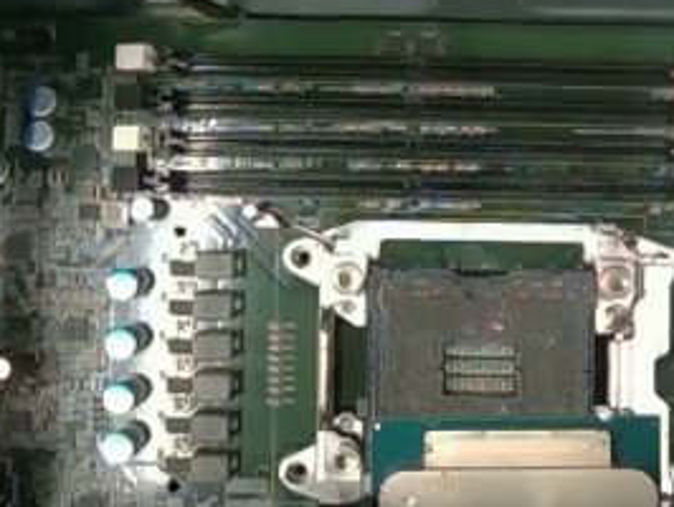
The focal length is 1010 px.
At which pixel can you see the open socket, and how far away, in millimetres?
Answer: column 475, row 348, 262 mm
